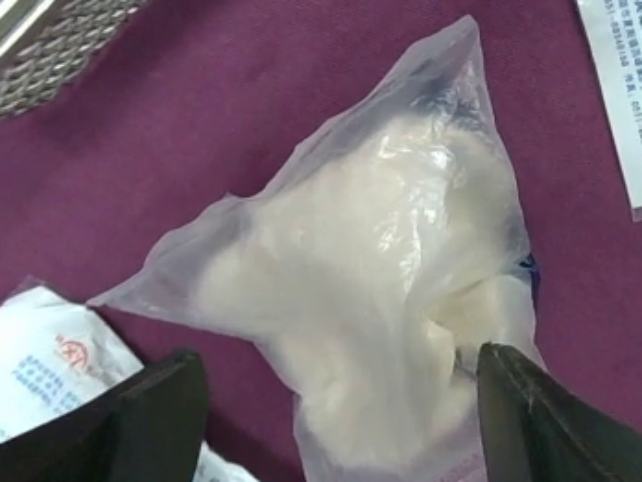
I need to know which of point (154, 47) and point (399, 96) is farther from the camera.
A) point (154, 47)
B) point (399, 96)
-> A)
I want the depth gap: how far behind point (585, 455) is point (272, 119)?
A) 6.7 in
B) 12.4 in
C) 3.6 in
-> C)
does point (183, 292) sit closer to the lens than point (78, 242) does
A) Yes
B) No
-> A)
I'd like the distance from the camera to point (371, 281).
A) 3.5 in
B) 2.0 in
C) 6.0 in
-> C)
